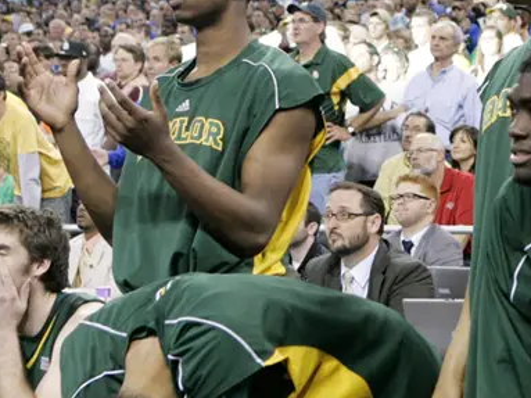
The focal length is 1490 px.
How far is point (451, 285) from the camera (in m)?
6.266
